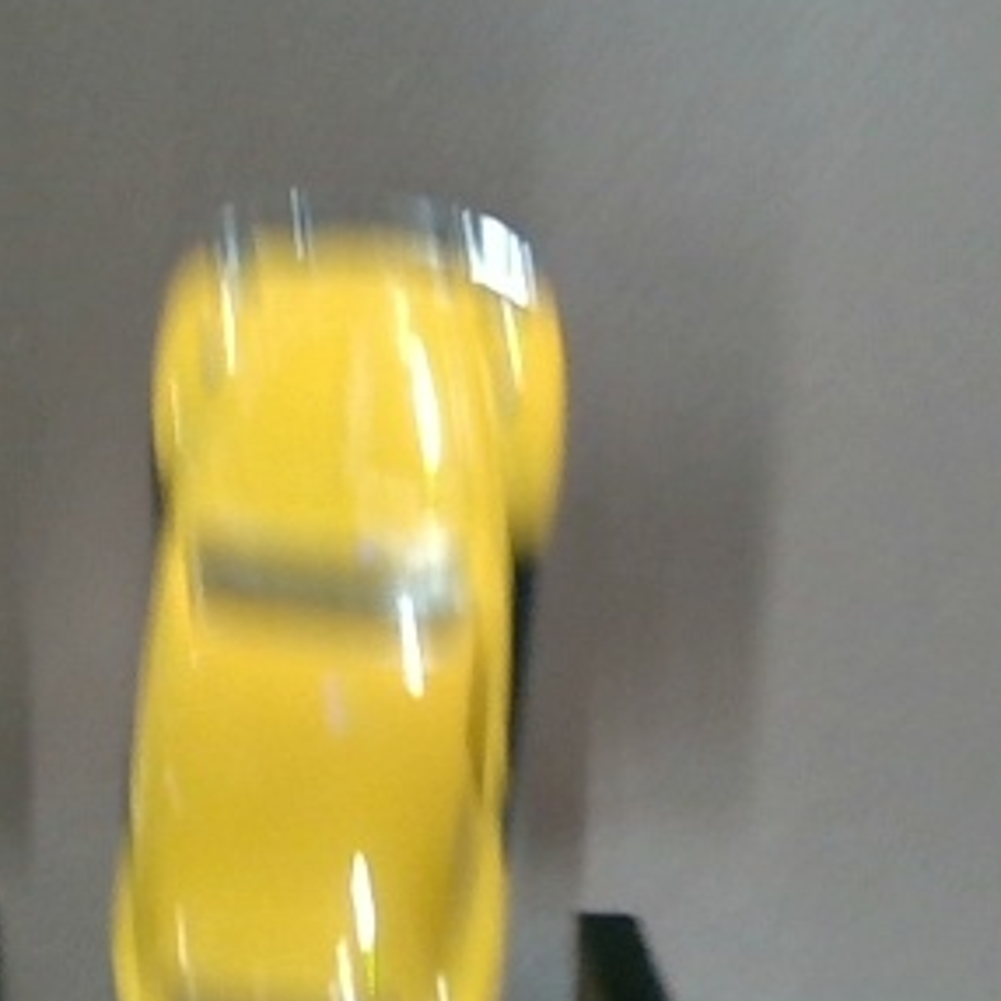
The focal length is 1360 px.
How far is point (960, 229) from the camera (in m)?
0.161
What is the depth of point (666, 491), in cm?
16.4
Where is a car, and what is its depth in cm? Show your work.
Position in the image: (362, 376)
Opposite edges: (141, 677), (511, 706)
Size in the image = √((511 - 141)² + (706 - 677)²) = 371 px
Physical size ≈ 3.6 cm
Distance = focal length × physical size / size in the image = 1360 × 3.6 / 371 = 13.2 cm
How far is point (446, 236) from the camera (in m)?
0.164
